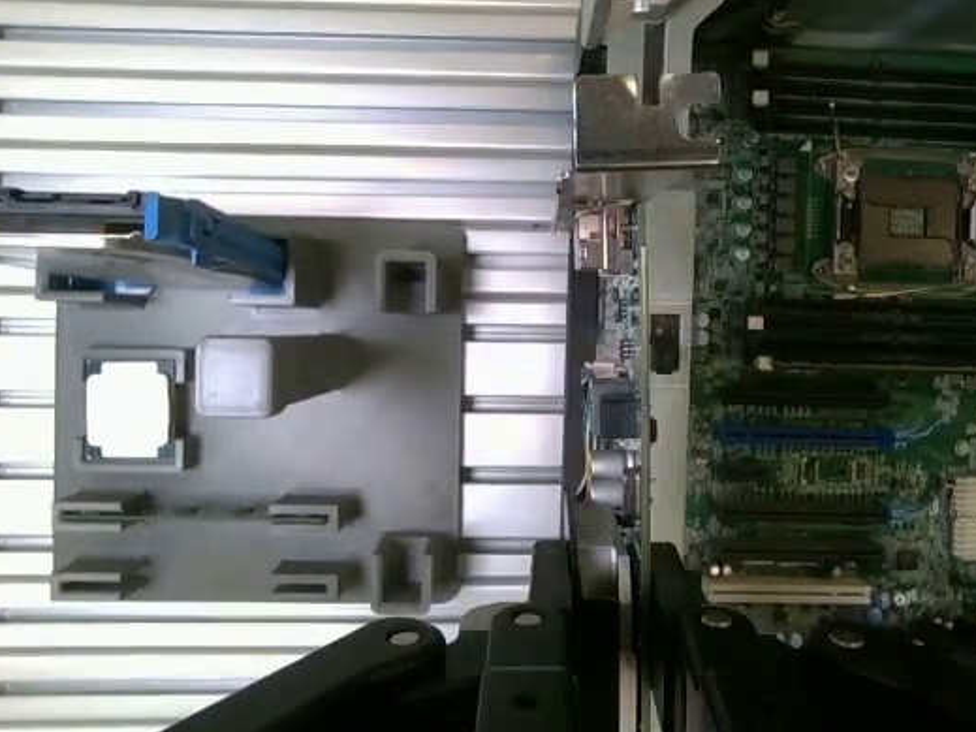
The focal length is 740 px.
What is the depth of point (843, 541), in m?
0.394
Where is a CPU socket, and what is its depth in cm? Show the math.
Location: (916, 207)
Edges: (912, 149), (912, 283)
Apparent size = 283 - 149 = 134 px
Real size ≈ 7.2 cm
Distance = focal length × real size / apparent size = 740 × 7.2 / 134 = 39.8 cm
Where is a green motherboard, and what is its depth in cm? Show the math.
Location: (920, 381)
Edges: (919, 614), (923, 57)
Apparent size = √((923 - 919)² + (614 - 57)²) = 557 px
Real size ≈ 30.0 cm
Distance = focal length × real size / apparent size = 740 × 30.0 / 557 = 39.9 cm
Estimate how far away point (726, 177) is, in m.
0.392
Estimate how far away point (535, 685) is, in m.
0.088
